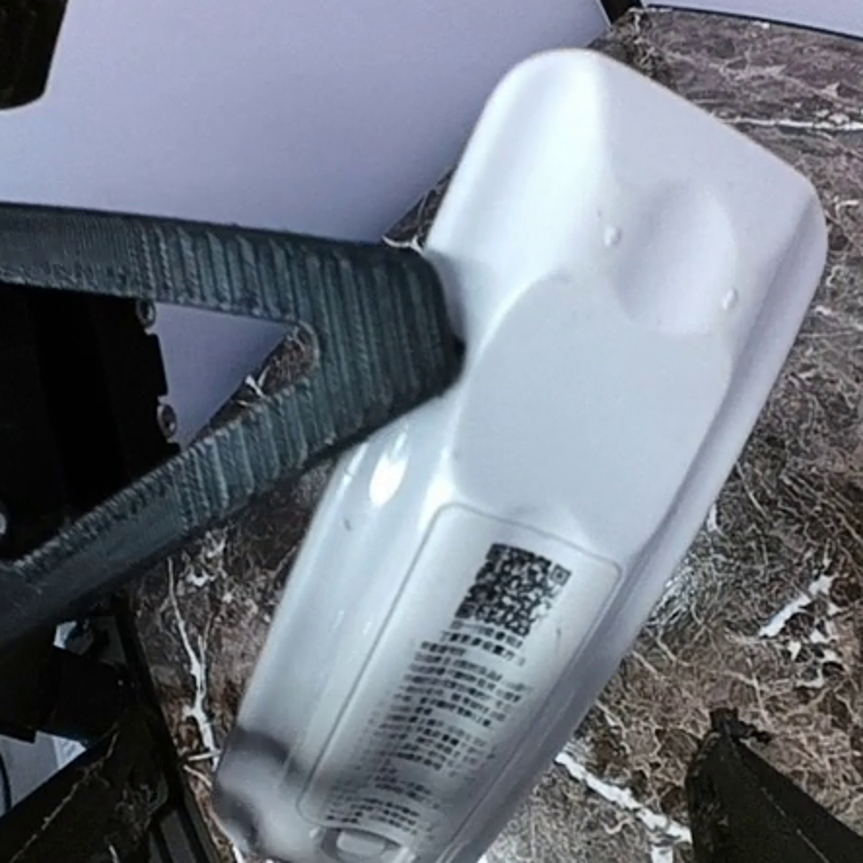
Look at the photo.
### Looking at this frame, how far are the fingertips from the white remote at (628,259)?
7.9 cm

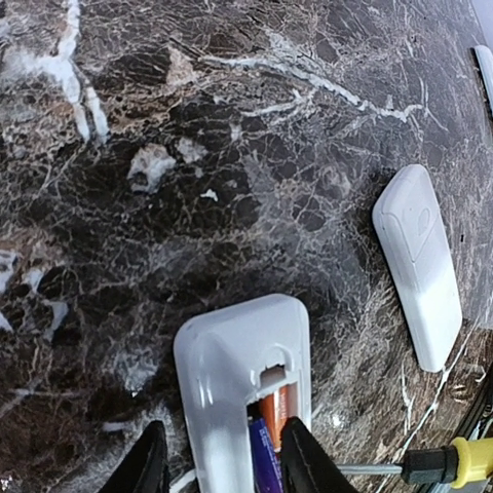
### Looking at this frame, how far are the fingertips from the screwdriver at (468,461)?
8.5 cm

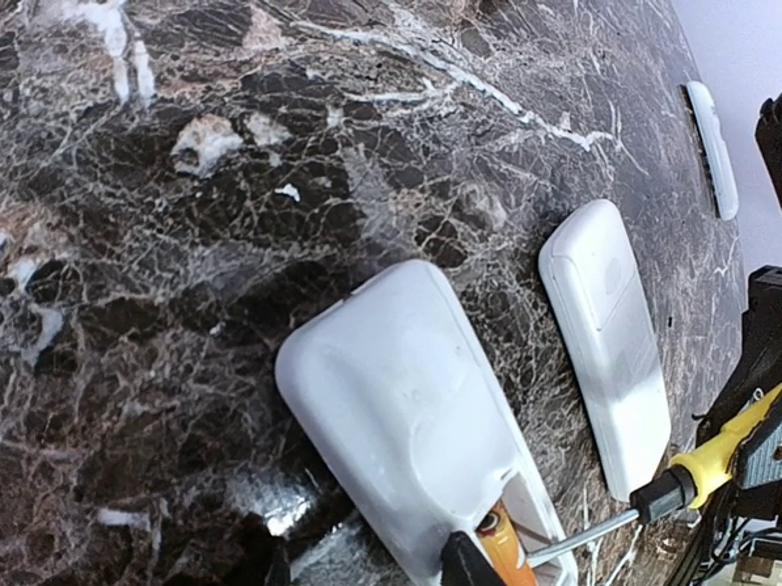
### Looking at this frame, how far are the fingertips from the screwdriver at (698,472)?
10.2 cm

